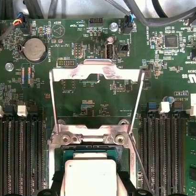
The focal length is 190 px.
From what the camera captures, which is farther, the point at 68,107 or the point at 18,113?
the point at 68,107

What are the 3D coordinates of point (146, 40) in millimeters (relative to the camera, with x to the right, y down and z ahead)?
(43, -52, 176)

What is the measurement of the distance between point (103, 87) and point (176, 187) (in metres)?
0.106

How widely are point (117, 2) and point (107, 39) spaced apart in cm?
5.4

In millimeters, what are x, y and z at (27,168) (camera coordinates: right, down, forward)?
(-61, 62, 156)

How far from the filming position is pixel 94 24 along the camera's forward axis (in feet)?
0.560

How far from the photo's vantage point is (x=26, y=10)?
18.3 centimetres

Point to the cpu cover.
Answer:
(95,72)

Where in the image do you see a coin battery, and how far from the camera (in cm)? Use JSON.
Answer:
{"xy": [33, 49], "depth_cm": 16.1}

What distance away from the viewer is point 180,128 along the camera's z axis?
0.545 ft

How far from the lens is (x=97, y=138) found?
161 millimetres

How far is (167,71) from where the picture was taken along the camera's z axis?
0.175 m

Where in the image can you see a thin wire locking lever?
[141,165]

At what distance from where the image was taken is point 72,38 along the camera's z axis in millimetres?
171

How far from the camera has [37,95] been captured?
0.164m

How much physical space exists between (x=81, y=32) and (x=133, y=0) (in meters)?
0.053

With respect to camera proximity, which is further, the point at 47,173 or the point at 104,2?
the point at 104,2

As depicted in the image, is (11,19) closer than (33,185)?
No

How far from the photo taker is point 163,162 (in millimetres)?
165

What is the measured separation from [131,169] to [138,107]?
0.179 feet
